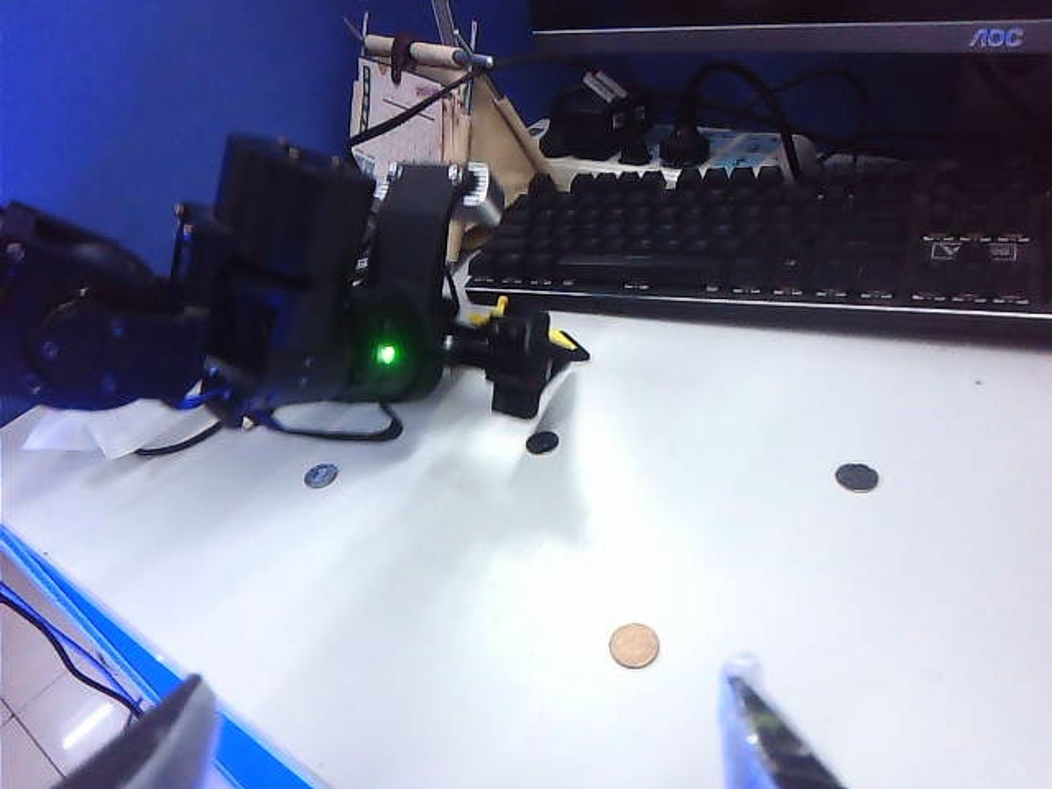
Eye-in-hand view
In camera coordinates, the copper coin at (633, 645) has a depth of 0.309 m.
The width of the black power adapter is 0.085 m.
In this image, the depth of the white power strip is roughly 0.594 m.
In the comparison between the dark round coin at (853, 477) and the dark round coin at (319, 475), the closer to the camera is the dark round coin at (853, 477).
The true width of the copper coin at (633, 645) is 0.019 m.
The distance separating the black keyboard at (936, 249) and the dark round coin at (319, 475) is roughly 0.375 m.
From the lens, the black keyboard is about 0.424 m away.
